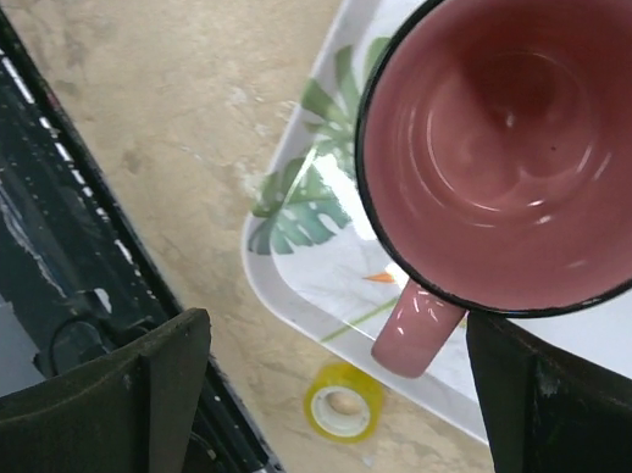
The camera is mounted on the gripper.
Measured sideways from the fingers, the position of the leaf-patterned white rectangular tray at pixel (321, 271) is 1.0 cm to the left.
The gap between the jaw tips and the small yellow tape roll at pixel (345, 399) is about 16.4 cm.
The camera depth at the leaf-patterned white rectangular tray at pixel (321, 271) is 27.4 cm.
